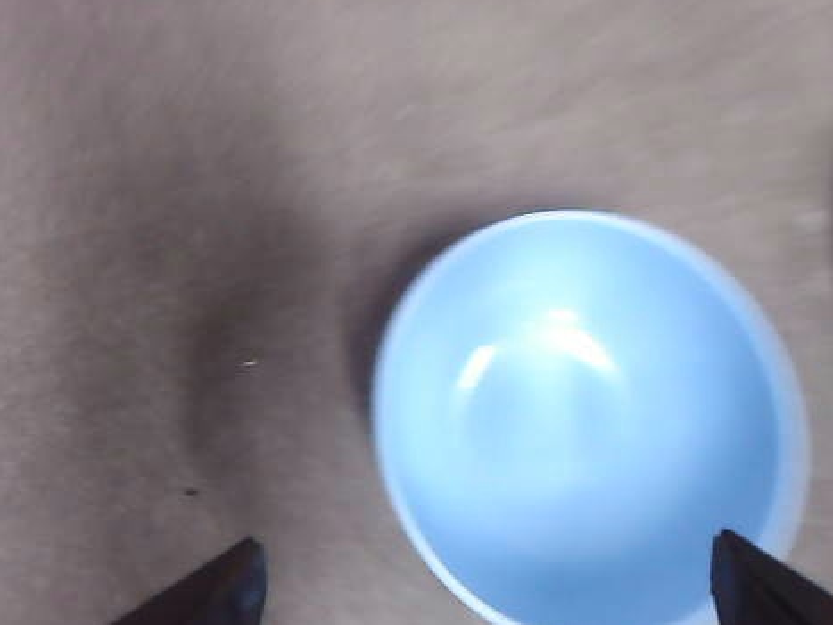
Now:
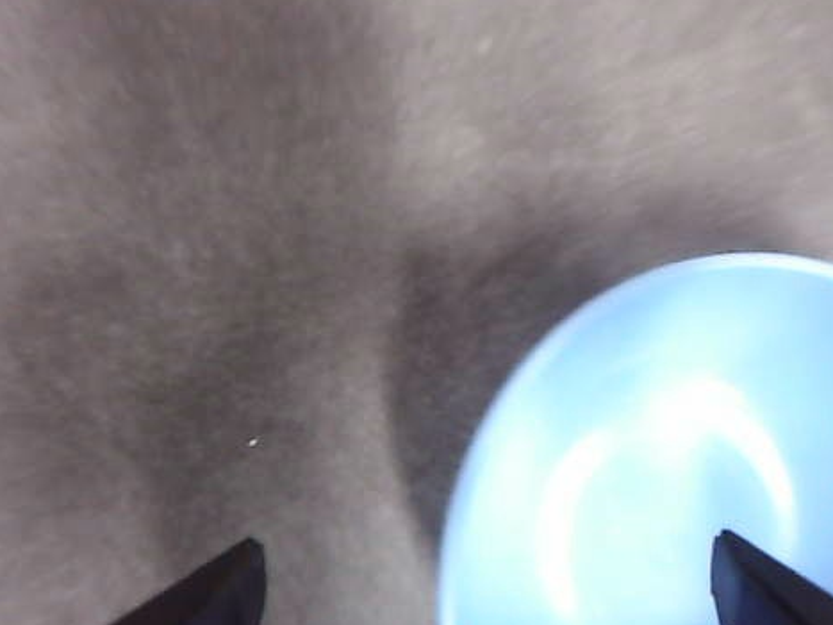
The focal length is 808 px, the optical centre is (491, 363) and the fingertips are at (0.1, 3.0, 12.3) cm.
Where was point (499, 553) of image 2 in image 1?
[423, 425]
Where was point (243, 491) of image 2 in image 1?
[243, 396]
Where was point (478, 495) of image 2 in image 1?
[397, 383]
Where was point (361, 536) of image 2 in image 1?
[328, 429]
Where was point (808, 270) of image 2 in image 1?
[613, 227]
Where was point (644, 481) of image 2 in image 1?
[522, 381]
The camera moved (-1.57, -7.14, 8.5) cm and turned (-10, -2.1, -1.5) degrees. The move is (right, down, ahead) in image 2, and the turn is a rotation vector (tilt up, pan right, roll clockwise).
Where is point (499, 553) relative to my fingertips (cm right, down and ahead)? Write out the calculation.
In image 1: (423, 425)
Lens distortion: small
Without the rotation = (423, 425) rotated by (10, 2.1, 1.5) degrees = (453, 282)
Shift in y = 282 - 553 = -271 px
Pixels from centre = 282 - 363 = -81 px
Depth = (focal length * move down - pixels from centre * move ahead) / shift = (808 * (-7.14) - (-81) * 8.5) / (-271) = (-5769.12 - (-688.5)) / (-271) = -5080.62 / (-271) = 18.7 cm
Right of the camera = (x - centre x) * depth / focal length = (499 - 491) * 18.7 / 808 = 0.2 cm
Down from the camera = (y - centre y) * depth / focal length = (553 - 363) * 18.7 / 808 = 4.4 cm
Offset = (right, down, depth) - fingertips = (0.2, 4.4, 18.7) - (0.1, 3.0, 12.3) = (0.1, 1.4, 6.4) cm
Between the fingers? no
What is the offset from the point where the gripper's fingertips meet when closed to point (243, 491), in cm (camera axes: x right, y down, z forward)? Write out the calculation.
In image 1: (243, 396)
Lens distortion: small
Without the rotation = (243, 396) rotated by (10, 2.1, 1.5) degrees = (274, 249)
Shift in y = 249 - 491 = -242 px
Pixels from centre = 249 - 363 = -114 px
Depth = (focal length * move down - pixels from centre * move ahead) / shift = (808 * (-7.14) - (-114) * 8.5) / (-242) = (-5769.12 - (-969)) / (-242) = -4800.12 / (-242) = 19.8 cm
Right of the camera = (x - centre x) * depth / focal length = (243 - 491) * 19.8 / 808 = -6.1 cm
Down from the camera = (y - centre y) * depth / focal length = (491 - 363) * 19.8 / 808 = 3.1 cm
Offset = (right, down, depth) - fingertips = (-6.1, 3.1, 19.8) - (0.1, 3.0, 12.3) = (-6.2, 0.1, 7.5) cm
Between the fingers? no
